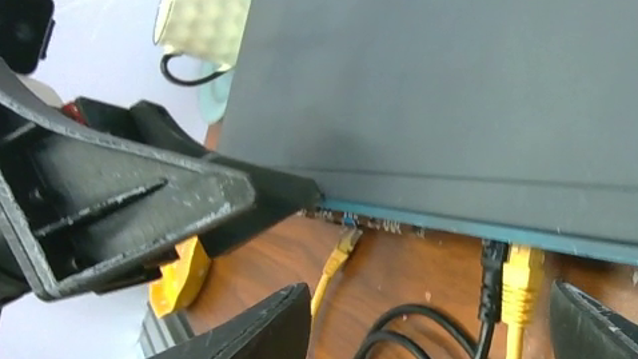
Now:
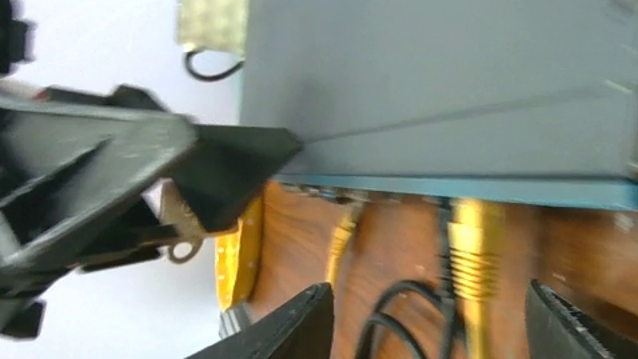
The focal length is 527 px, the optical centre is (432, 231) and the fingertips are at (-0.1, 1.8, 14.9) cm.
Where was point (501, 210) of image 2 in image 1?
[542, 256]
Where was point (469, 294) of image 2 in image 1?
[511, 320]
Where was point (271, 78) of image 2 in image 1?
[274, 107]
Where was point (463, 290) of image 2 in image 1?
[506, 317]
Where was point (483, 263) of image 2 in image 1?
[527, 297]
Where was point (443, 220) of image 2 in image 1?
[488, 259]
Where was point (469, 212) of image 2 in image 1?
[518, 255]
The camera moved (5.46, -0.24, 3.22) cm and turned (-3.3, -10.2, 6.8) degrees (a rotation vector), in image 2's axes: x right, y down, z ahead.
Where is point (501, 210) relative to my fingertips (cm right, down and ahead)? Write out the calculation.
In image 1: (542, 256)
Lens distortion: small
With the camera's turn undone = (542, 256) rotated by (3.3, 10.2, -6.8) degrees = (645, 206)
Disparity in x = 645 - 501 = 144 px
Pixels from centre = 645 - 432 = 213 px
Depth = (focal length * move right - pixels from centre * move ahead) / disparity = (527 * 5.46 - 213 * 3.22) / 144 = (2877.42 - 685.86) / 144 = 2191.56 / 144 = 15.2 cm
Right of the camera = (x - centre x) * depth / focal length = (501 - 432) * 15.2 / 527 = 2.0 cm
Down from the camera = (y - centre y) * depth / focal length = (210 - 231) * 15.2 / 527 = -0.6 cm
From the fingertips = (right, down, depth) - fingertips = (2.0, -0.6, 15.2) - (-0.1, 1.8, 14.9) = (2.1, -2.4, 0.3) cm
Would closing now pinch that exact spot? no
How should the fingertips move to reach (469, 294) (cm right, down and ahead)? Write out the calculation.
In image 1: (511, 320)
Lens distortion: small
With the camera's turn undone = (511, 320) rotated by (3.3, 10.2, -6.8) degrees = (618, 276)
Disparity in x = 618 - 469 = 149 px
Pixels from centre = 618 - 432 = 186 px
Depth = (focal length * move right - pixels from centre * move ahead) / disparity = (527 * 5.46 - 186 * 3.22) / 149 = (2877.42 - 598.92) / 149 = 2278.5 / 149 = 15.3 cm
Right of the camera = (x - centre x) * depth / focal length = (469 - 432) * 15.3 / 527 = 1.1 cm
Down from the camera = (y - centre y) * depth / focal length = (294 - 231) * 15.3 / 527 = 1.8 cm
From the fingertips = (right, down, depth) - fingertips = (1.1, 1.8, 15.3) - (-0.1, 1.8, 14.9) = (1.2, 0.0, 0.4) cm
Would closing now pinch that exact spot? yes
